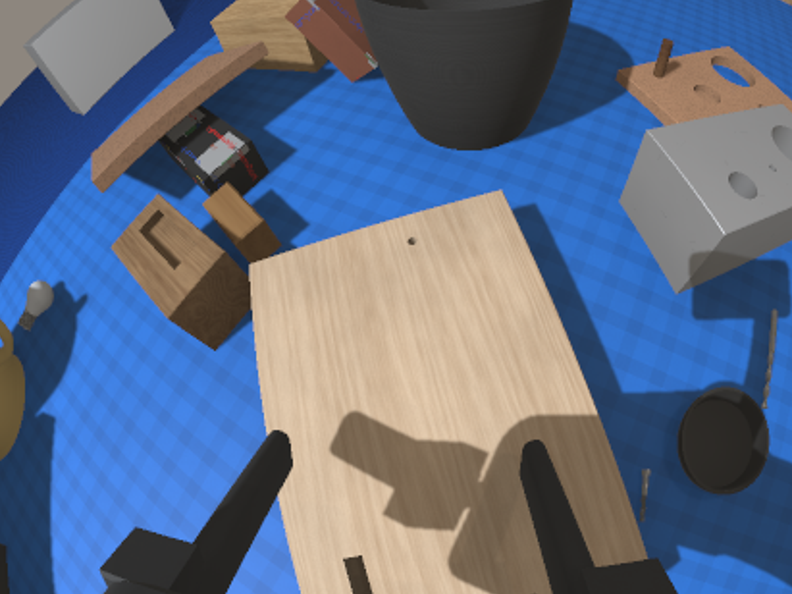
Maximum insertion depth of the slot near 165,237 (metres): 0.007
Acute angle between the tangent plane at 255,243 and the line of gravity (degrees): 1
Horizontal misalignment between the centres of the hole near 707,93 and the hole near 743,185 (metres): 0.154
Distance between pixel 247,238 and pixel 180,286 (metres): 0.050
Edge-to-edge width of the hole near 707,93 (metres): 0.025
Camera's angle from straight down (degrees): 28
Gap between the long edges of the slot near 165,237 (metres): 0.018
